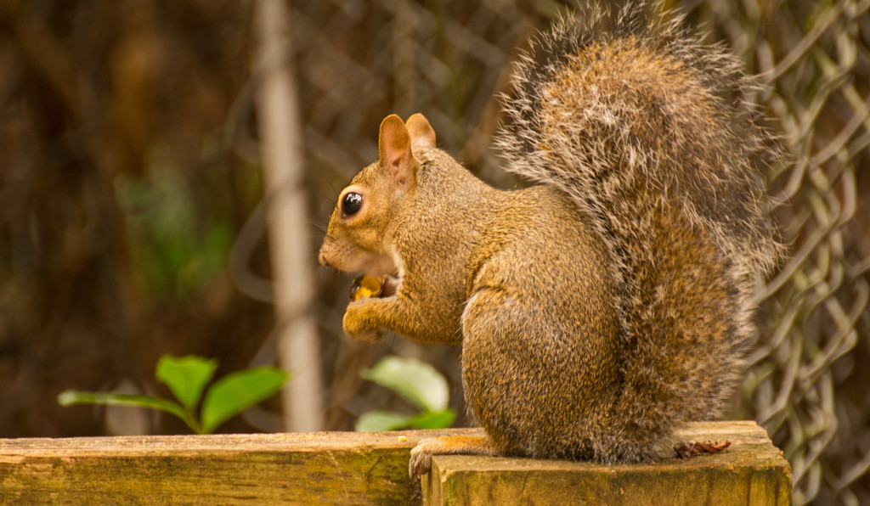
<question>Could you estimate how far point (699, 229) is from the camera (centimetres)? Leave out the unit.</question>
<answer>58.3</answer>
<question>Give me the range from the camera to the green leaf near (125, 401). In centimetres, please. Leave out the unit.</question>
<answer>64.1</answer>
<question>Point (749, 250) is how far from the camera (centimetres)? Leave out the unit.</question>
<answer>58.9</answer>
<question>Say whether point (505, 400) is located less than 90 cm from the camera that shot this. Write 1 for yes and 0 for no.</question>
<answer>1</answer>
<question>dist point (438, 201) to the green leaf near (125, 401) (centimetres)? Leave out the unit.</question>
<answer>17.7</answer>
<question>What's the distance to point (438, 201) from the camera position (centimetres)? Leave out the unit.</question>
<answer>66.8</answer>
<question>Distance of point (505, 400) relative to point (699, 229) (centimetres)? Leave out the unit.</question>
<answer>11.1</answer>
